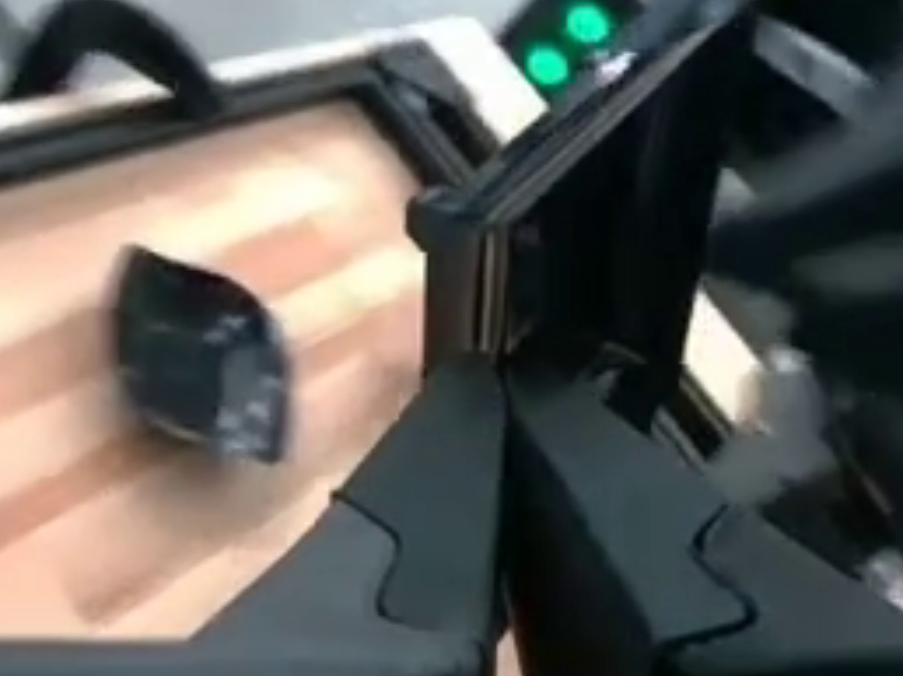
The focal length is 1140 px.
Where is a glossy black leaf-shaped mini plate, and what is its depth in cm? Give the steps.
Position in the image: (201, 352)
Edges: (113, 328), (288, 389)
Size in pixels = √((288 − 113)² + (389 − 328)²) = 185 px
True size ≈ 7.9 cm
Depth = focal length × true size / size in pixels = 1140 × 7.9 / 185 = 48.7 cm
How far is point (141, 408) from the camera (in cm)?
46.1
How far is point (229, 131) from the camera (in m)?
0.614
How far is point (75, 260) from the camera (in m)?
0.501
